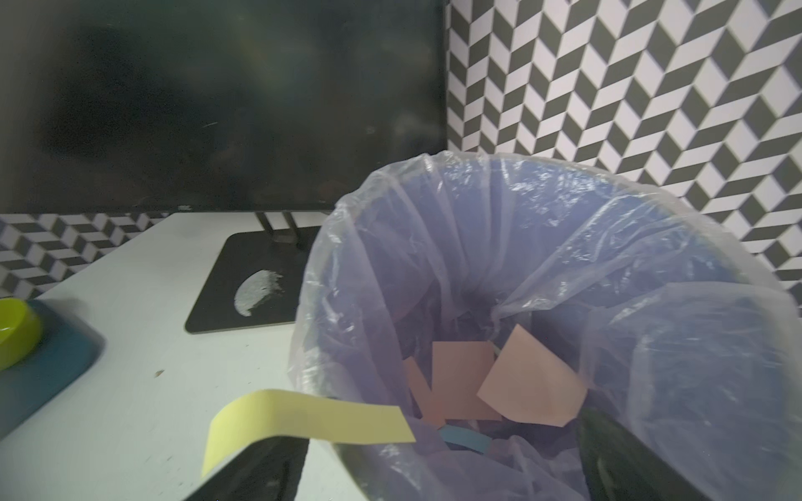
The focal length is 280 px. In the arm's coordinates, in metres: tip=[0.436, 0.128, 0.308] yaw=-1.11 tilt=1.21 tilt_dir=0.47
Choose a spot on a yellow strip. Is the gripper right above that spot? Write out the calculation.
Yellow strip: at (303, 416)
Where the gripper would land: below the image
Offset right in the image ≈ -0.041 m
Offset up in the image ≈ -0.001 m
Image right, in the arm's axes = (cos(yaw), sin(yaw)) = (cos(-1.11), sin(-1.11)) = (0.445, -0.896)
Image up, in the arm's axes = (-sin(yaw), cos(yaw)) = (0.896, 0.445)
Move = offset right × image right + offset up × image up = -0.041 × (0.445, -0.896) + (-0.001) × (0.896, 0.445) = (-0.019, 0.036) m
New position = tip + move = (0.436, 0.128) + (-0.019, 0.036) = (0.417, 0.164) m
Distance to move = √((-0.019)² + 0.036²) = 0.041 m
Lined up (within 0.02 m)? 0.041 ≥ 0.02, so no
